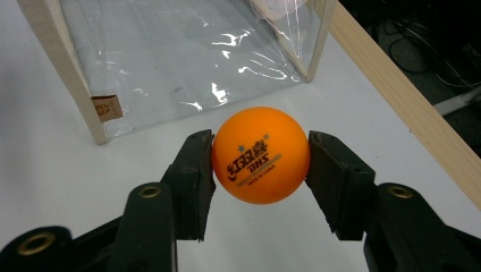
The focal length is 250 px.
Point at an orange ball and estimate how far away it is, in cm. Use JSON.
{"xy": [261, 154], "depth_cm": 8.1}
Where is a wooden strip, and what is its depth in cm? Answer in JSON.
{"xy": [445, 144], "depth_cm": 32.9}
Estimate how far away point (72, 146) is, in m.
0.22
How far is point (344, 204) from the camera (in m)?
0.07
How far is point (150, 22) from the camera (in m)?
0.30
